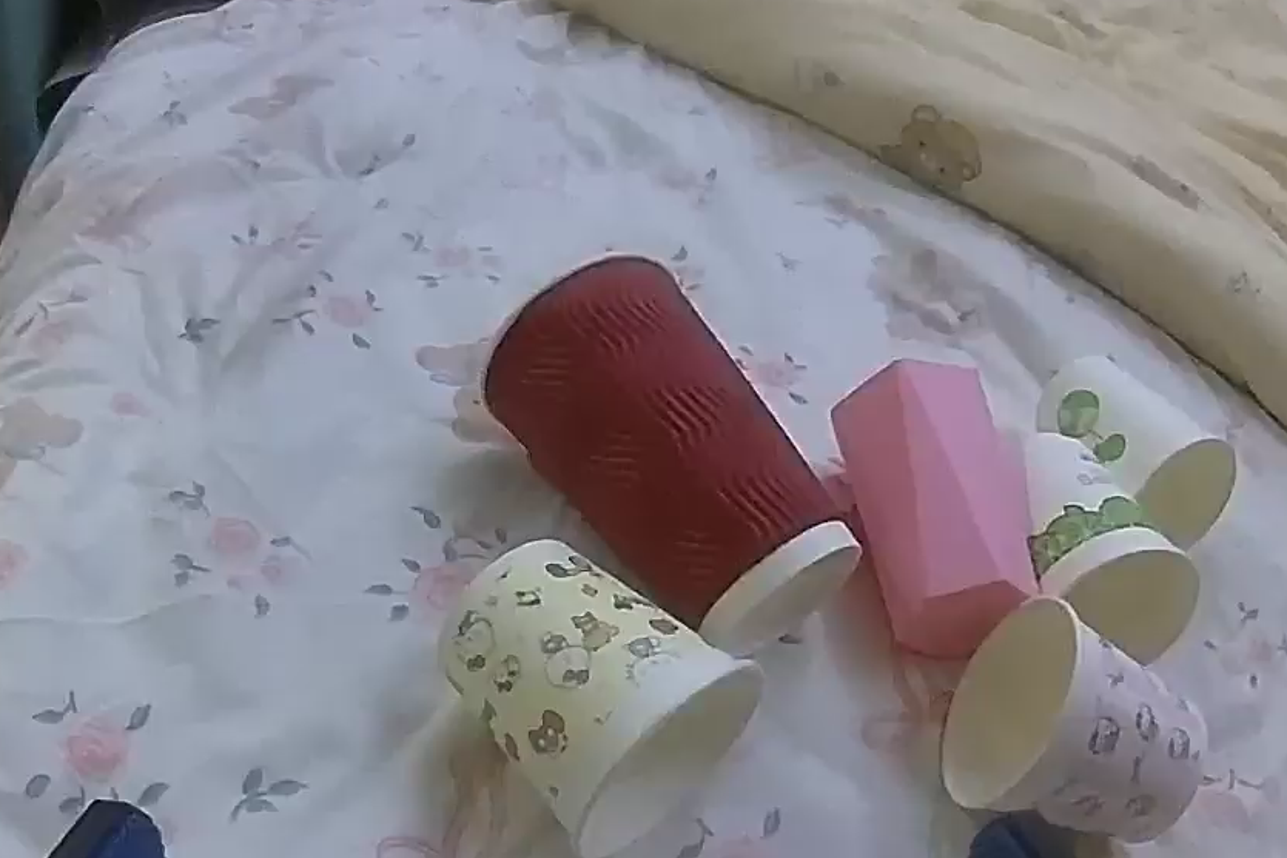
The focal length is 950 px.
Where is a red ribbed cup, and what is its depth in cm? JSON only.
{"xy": [658, 458], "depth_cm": 29.7}
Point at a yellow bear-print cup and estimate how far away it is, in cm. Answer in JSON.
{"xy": [589, 689], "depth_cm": 23.2}
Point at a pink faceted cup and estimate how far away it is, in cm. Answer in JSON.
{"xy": [928, 504], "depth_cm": 30.6}
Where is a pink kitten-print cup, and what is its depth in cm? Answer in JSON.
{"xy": [1082, 735], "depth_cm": 23.9}
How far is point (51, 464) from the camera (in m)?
0.31
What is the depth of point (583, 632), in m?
0.24
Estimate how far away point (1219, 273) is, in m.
0.42
